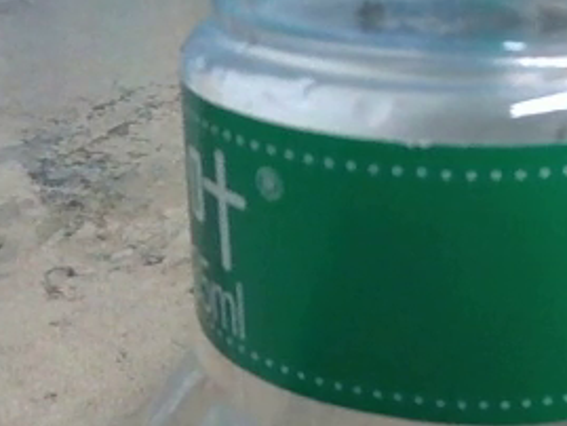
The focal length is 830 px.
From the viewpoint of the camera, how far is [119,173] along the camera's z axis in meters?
0.373

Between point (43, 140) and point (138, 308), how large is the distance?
0.526ft

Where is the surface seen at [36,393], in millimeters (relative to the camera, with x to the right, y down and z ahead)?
(-69, 52, 245)

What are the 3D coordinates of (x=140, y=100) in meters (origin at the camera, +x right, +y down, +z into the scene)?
(-0.072, -0.058, 0.452)

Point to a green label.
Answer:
(426, 279)

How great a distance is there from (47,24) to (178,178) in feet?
0.875

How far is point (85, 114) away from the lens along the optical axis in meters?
0.437

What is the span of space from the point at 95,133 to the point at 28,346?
0.550 feet

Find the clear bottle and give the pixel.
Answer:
(426, 405)

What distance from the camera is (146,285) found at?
29.1 centimetres

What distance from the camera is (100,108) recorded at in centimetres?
44.5

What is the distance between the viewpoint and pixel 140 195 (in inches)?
13.91

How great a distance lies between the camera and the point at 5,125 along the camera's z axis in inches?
16.92

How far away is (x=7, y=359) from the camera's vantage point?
0.261 meters

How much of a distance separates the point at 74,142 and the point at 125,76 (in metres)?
0.089

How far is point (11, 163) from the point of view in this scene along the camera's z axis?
388 millimetres
